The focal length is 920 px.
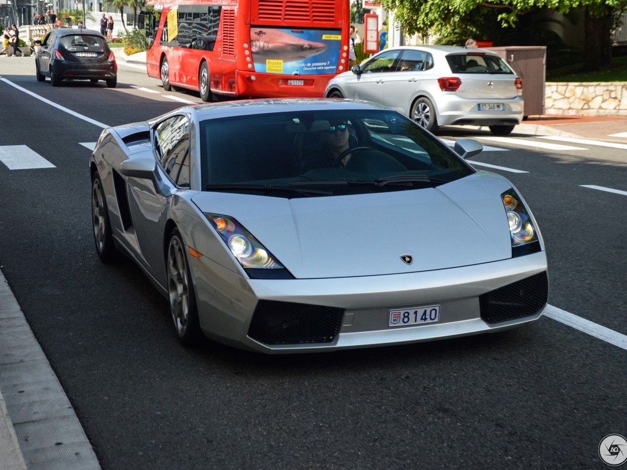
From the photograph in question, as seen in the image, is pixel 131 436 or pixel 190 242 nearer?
pixel 131 436

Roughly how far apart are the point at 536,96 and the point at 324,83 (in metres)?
4.86

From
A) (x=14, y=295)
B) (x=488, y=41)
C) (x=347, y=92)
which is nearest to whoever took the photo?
(x=14, y=295)

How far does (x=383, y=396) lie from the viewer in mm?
3979

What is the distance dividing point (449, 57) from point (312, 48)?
18.4 ft

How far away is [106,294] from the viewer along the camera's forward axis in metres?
5.80

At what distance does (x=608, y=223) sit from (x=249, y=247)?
4.67m

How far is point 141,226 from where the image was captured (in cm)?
555

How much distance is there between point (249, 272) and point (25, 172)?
25.7 feet

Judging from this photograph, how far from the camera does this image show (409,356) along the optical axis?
4.46m

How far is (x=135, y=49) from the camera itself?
53.4 metres

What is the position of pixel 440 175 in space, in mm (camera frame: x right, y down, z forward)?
(697, -327, 5065)

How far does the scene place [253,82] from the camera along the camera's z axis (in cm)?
2055

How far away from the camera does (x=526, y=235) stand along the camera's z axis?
457 centimetres

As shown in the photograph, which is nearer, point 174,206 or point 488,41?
point 174,206

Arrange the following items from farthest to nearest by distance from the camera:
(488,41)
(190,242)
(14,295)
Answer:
(488,41)
(14,295)
(190,242)

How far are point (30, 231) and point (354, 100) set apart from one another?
130 inches

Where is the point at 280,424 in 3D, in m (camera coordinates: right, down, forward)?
(-0.13, 0.76, 3.72)

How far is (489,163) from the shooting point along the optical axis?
12.4 metres

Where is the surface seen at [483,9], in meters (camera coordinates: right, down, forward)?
(4.57, -6.07, 24.80)

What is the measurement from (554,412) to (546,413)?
1.4 inches

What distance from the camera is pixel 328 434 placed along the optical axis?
11.8 feet

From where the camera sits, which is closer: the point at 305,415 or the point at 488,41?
the point at 305,415
